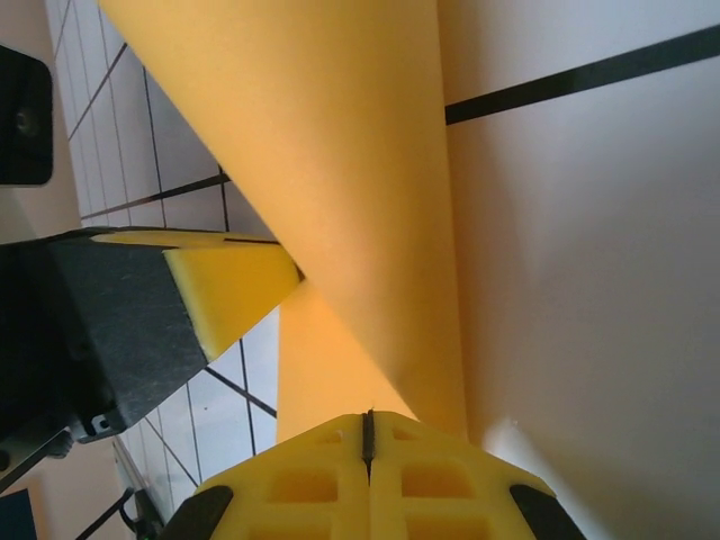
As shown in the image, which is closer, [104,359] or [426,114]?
[426,114]

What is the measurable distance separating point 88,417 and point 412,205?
4.94 inches

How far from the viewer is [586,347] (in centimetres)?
7.8

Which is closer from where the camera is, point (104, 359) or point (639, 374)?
point (639, 374)

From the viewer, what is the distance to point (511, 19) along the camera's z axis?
80 millimetres

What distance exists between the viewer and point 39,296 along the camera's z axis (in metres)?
0.132

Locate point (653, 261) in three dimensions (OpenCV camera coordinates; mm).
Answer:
(45, -2, 68)

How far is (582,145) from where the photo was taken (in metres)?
0.073

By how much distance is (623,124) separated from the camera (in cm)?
6.8

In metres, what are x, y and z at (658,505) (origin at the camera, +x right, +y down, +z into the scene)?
(0.049, 0.038, 0.072)

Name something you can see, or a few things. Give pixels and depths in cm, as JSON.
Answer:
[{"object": "paper", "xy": [339, 169], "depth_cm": 8.0}]

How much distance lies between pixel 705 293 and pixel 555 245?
0.077ft

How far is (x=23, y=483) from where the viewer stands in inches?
24.24

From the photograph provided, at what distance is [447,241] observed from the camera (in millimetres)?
89

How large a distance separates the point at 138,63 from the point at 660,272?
301mm

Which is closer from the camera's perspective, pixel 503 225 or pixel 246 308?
pixel 503 225

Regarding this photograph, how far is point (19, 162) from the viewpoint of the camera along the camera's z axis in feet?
0.477

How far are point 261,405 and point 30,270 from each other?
105 mm
